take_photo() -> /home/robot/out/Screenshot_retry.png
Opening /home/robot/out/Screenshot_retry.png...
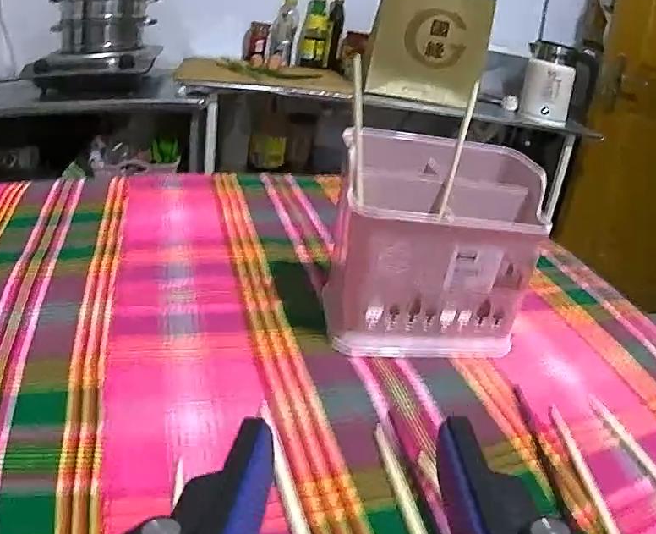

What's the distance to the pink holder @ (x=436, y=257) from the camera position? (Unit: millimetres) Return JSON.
{"result_mm": 346}
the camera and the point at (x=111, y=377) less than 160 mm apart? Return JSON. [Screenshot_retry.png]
{"result": false}
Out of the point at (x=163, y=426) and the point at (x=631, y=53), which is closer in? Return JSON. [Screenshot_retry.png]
{"result": "point at (x=163, y=426)"}
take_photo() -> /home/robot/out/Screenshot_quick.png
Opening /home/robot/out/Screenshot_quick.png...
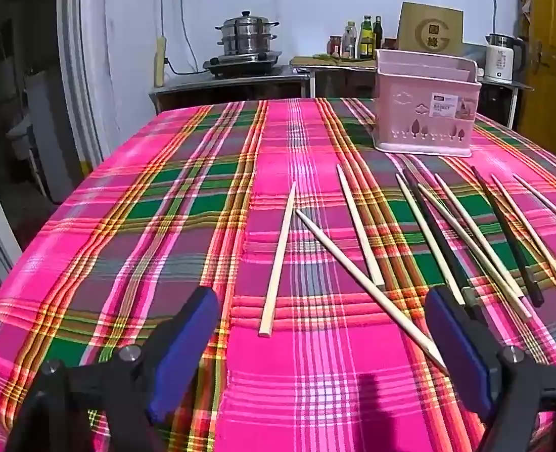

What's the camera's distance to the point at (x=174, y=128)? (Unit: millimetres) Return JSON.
{"result_mm": 565}
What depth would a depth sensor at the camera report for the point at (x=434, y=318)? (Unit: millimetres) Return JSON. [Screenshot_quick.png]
{"result_mm": 96}
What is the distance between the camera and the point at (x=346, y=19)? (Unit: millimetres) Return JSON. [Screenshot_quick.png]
{"result_mm": 1384}
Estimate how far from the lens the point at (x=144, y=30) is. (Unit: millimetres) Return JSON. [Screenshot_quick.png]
{"result_mm": 1080}
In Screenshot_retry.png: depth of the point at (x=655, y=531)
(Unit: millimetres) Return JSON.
{"result_mm": 241}
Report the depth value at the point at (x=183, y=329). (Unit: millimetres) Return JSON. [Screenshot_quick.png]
{"result_mm": 87}
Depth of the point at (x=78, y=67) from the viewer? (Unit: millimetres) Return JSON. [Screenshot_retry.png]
{"result_mm": 1070}
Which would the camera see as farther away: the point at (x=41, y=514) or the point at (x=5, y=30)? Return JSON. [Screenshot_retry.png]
{"result": "point at (x=5, y=30)"}
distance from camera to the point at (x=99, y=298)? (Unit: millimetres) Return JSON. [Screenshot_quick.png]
{"result_mm": 210}
